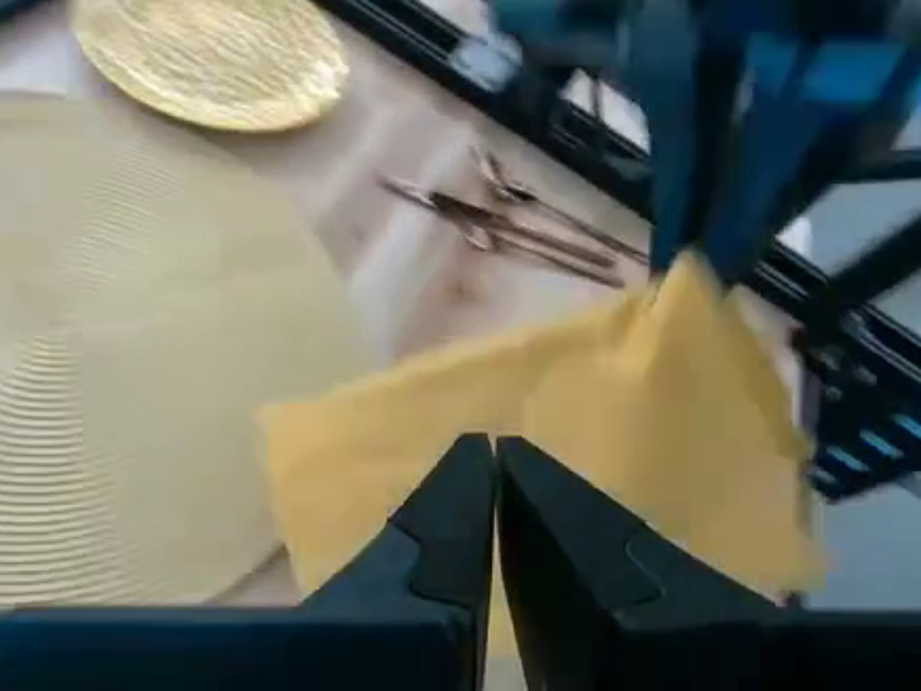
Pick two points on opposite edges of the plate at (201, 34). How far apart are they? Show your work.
Actual size: about 21.6 cm
Edges: (83, 47), (341, 47)
Size in pixels = 341 - 83 = 258 px
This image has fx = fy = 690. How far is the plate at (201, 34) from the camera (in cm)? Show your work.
Distance from the camera = focal length * actual size / size in pixels = 690 * 21.6 / 258 = 57.8 cm
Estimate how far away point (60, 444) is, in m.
0.372
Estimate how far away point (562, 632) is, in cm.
7.0
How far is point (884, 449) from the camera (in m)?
0.764
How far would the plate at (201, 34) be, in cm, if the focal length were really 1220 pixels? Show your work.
Distance from the camera = focal length * actual size / size in pixels = 1220 * 21.6 / 258 = 102.1 cm
